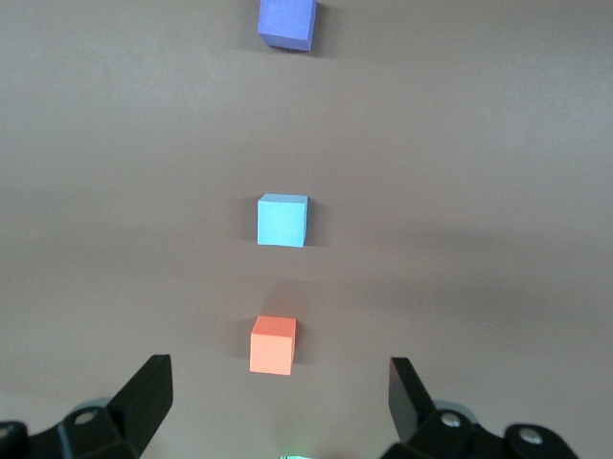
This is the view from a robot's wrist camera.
Operator: Which of these is nearer to the robot's fingertips: the cube at (273, 334) or the blue block at (282, 212)? Answer in a sentence.
Robot: Weighing the cube at (273, 334) against the blue block at (282, 212), the one closer to the hand is the blue block.
